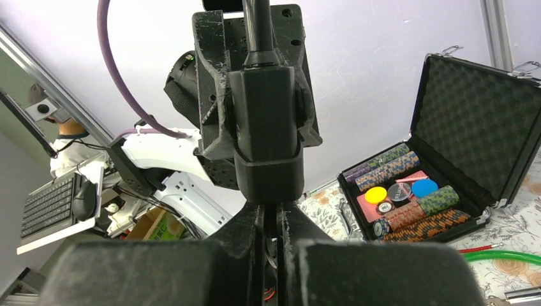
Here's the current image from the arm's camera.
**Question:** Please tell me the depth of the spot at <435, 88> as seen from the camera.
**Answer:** roughly 605 mm

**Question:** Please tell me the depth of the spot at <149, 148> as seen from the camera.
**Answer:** roughly 428 mm

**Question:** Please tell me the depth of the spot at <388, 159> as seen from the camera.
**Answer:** roughly 679 mm

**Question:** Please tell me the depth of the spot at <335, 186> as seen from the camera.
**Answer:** roughly 776 mm

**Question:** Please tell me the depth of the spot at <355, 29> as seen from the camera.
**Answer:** roughly 683 mm

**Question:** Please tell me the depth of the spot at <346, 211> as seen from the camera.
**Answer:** roughly 671 mm

